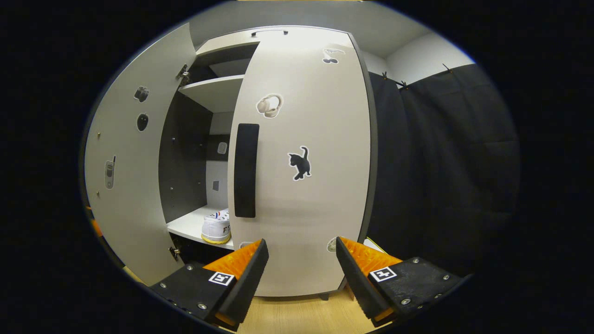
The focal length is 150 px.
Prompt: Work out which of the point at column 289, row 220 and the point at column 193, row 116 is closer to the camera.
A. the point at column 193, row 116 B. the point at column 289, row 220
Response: B

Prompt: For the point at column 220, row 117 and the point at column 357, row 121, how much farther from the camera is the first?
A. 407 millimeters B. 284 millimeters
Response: B

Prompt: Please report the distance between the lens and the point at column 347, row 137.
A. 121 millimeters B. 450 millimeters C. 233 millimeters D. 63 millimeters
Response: C

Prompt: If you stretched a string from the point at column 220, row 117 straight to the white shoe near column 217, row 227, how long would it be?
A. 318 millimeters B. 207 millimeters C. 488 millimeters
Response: C

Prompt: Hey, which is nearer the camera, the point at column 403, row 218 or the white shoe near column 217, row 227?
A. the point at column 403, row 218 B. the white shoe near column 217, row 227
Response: B

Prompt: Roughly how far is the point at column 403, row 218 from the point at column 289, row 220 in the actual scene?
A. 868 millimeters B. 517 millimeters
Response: A

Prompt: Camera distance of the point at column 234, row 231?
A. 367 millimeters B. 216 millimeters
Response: B

